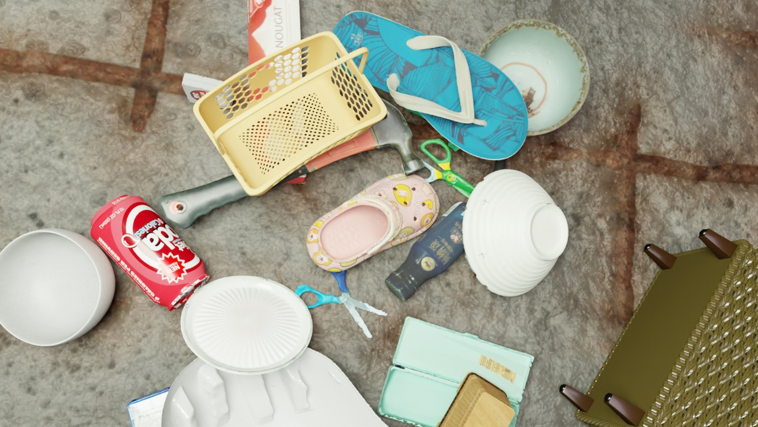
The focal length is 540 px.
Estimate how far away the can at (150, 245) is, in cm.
67.0
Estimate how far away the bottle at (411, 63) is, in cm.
77.2
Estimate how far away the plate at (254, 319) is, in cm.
66.0
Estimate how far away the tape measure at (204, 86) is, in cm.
72.4
